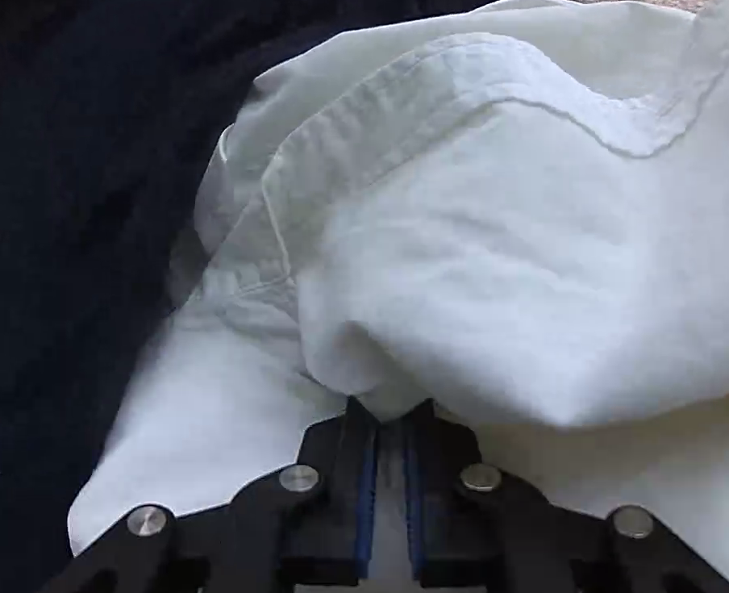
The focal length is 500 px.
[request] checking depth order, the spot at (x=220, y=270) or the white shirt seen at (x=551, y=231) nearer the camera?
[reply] white shirt seen at (x=551, y=231)
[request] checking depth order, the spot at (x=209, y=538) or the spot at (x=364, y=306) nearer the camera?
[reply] spot at (x=209, y=538)
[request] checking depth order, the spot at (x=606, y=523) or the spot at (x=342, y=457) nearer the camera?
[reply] spot at (x=606, y=523)
